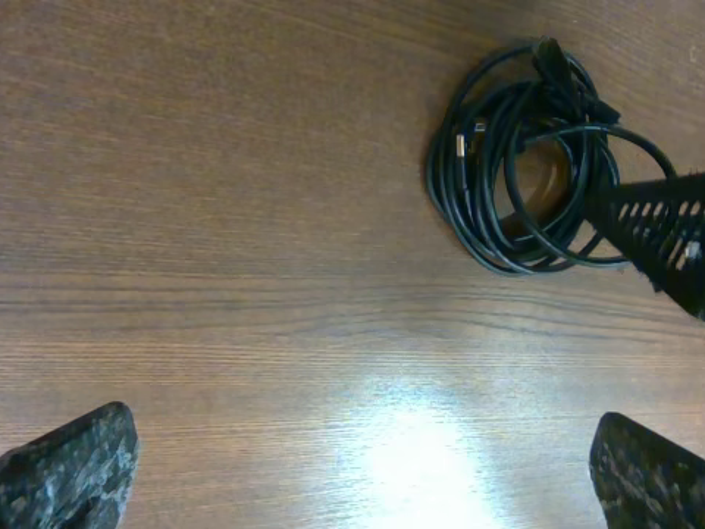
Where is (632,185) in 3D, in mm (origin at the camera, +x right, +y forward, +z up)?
(136, 225, 38)

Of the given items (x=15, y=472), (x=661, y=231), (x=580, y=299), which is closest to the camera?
(x=15, y=472)

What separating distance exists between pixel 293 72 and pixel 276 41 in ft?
0.054

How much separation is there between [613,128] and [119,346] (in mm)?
313

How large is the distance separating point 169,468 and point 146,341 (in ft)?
0.256

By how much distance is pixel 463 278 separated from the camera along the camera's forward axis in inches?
12.34

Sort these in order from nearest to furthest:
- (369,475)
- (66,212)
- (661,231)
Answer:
(661,231) < (66,212) < (369,475)

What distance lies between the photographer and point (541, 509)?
1.275 feet

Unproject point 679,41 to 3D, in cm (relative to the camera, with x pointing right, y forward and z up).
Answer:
(23.7, 33.2, 16.1)

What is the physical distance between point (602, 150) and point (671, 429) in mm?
292

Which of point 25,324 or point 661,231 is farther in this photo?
point 25,324

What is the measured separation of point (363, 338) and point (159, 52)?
190mm

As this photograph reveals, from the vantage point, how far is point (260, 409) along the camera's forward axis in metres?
0.286

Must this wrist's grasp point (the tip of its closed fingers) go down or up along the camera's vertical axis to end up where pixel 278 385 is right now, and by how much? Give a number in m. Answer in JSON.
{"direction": "down", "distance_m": 0.038}

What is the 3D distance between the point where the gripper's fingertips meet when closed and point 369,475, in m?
0.253

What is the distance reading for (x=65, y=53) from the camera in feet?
0.718

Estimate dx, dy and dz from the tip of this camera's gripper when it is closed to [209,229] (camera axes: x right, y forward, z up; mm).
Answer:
(-79, 160, 52)

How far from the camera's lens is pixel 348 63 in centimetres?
26.0

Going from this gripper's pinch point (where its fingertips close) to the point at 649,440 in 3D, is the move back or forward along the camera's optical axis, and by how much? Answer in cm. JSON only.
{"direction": "back", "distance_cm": 1.7}

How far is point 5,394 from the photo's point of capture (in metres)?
0.240

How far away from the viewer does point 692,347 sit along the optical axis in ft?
1.344

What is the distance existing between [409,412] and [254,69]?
0.232 metres

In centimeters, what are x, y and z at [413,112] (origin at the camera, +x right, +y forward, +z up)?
(3.6, 27.8, 8.9)

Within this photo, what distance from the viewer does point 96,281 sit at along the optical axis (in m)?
0.243

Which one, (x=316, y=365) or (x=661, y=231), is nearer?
(x=661, y=231)

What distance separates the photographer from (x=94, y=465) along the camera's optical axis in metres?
0.081

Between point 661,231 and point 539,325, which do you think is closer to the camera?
point 661,231
